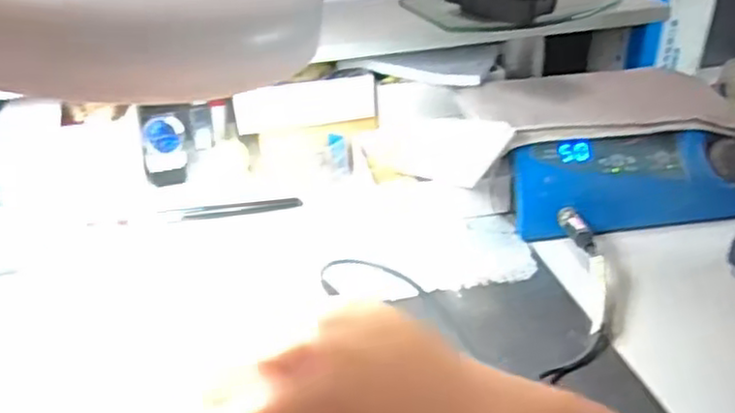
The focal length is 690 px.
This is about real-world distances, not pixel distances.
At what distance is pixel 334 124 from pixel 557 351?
34.3cm

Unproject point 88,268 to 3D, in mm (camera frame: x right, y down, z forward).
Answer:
(-237, 53, 599)

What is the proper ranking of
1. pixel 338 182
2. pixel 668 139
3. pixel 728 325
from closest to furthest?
pixel 728 325, pixel 668 139, pixel 338 182

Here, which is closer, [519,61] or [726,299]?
[726,299]

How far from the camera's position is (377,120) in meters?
0.700

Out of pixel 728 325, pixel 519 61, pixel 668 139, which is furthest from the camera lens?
pixel 519 61

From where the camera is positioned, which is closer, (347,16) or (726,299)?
(726,299)

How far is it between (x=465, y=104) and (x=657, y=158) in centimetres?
17.9

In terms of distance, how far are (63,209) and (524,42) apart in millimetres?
487

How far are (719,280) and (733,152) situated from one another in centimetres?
12.1

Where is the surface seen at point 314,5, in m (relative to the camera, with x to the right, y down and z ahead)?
(-0.025, -0.094, 0.330)

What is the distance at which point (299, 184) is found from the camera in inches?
26.77

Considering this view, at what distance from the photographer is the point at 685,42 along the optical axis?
765 millimetres

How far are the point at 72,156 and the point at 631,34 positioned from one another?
1.954ft

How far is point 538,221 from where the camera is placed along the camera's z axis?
574 mm

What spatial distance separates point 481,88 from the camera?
662 mm

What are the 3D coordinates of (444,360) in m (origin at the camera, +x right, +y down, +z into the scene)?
(0.026, 0.052, 0.231)

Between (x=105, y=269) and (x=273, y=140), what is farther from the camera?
(x=273, y=140)

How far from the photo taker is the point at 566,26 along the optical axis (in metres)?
0.717

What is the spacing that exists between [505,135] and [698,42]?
351 millimetres

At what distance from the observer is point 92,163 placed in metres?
0.662

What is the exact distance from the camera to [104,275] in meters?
0.597

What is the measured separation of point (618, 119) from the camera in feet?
2.015
